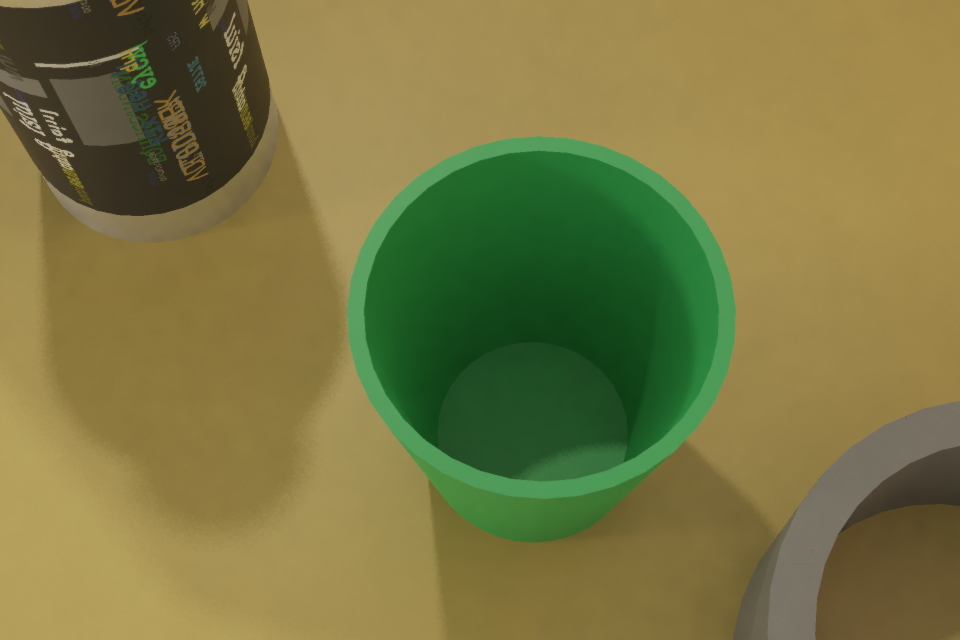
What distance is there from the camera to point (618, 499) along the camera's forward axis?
300mm

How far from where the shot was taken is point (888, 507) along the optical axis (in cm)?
33.7

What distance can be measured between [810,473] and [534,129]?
10.5 cm

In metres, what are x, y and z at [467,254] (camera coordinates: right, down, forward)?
(-0.002, -0.013, 0.311)

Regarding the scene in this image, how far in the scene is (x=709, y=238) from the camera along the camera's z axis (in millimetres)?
279

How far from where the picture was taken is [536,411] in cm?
34.5

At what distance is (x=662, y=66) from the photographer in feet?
1.25

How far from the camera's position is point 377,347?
0.929 feet

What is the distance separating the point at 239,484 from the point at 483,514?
2.66 inches

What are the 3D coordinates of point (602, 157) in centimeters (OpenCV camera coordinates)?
(2.2, -3.0, 28.5)

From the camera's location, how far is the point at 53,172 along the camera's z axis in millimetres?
341

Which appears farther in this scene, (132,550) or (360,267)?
(132,550)

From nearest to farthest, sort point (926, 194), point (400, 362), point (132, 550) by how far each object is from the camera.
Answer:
point (400, 362) < point (132, 550) < point (926, 194)

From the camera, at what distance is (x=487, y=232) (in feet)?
1.01

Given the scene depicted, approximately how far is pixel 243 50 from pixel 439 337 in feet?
0.24

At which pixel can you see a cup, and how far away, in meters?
(540, 329), 0.345 meters

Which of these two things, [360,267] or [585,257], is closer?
[360,267]

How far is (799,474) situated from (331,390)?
0.11 m
